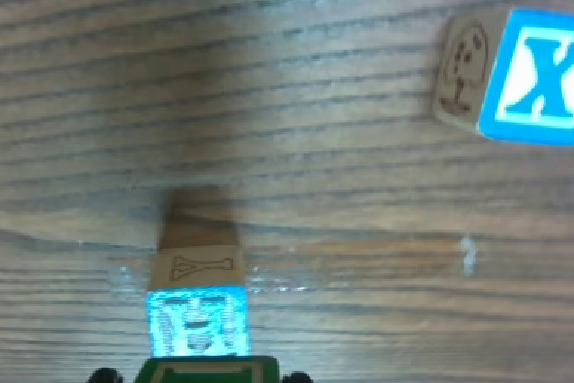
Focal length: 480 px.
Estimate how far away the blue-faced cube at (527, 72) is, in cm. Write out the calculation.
Real span ~ 3.2 cm
Edges: (520, 141), (534, 9)
Apparent span = sqrt((534 - 520)**2 + (141 - 9)**2) = 133 px
Depth = focal length * real span / apparent span = 480 * 3.2 / 133 = 11.5 cm
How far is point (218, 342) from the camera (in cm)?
14.8
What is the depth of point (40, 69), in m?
0.148
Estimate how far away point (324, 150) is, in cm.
15.8
